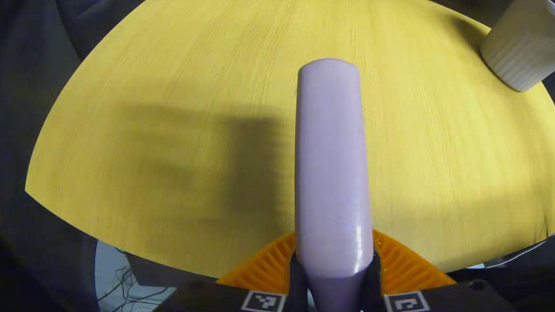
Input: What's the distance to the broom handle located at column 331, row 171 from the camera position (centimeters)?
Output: Estimated at 11.5 cm.
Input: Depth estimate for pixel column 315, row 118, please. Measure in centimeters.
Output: The depth is 12.4 cm.
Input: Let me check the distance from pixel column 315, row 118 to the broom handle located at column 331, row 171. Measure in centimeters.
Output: About 3.2 cm.
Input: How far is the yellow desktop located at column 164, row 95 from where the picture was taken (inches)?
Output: It's roughly 11.0 in from the lens.
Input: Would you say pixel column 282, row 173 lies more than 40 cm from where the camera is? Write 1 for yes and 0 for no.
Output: 0
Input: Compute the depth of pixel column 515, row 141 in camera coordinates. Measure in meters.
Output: Depth: 0.285 m.
